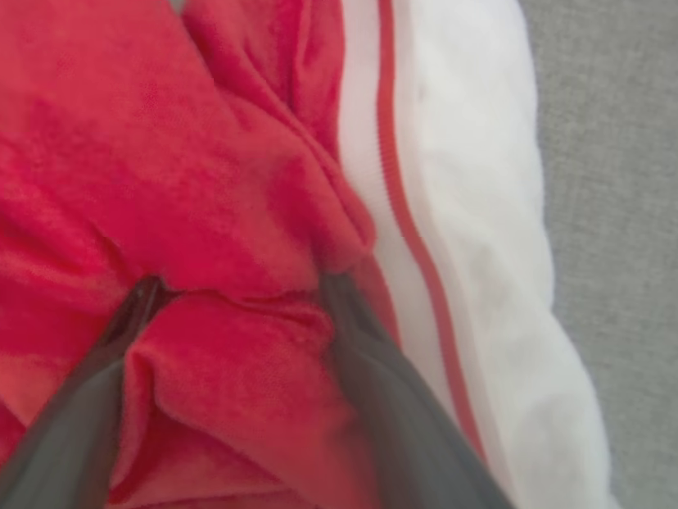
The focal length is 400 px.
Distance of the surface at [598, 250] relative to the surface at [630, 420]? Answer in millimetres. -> Straight line: 52 mm.
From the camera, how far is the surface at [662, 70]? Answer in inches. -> I'd say 4.9 in.
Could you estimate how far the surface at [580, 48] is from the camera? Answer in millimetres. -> Roughly 121 mm.
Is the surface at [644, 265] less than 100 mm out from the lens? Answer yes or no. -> No
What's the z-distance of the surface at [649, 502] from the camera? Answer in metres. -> Roughly 0.135 m from the viewpoint.
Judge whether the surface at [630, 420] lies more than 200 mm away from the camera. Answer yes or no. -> No
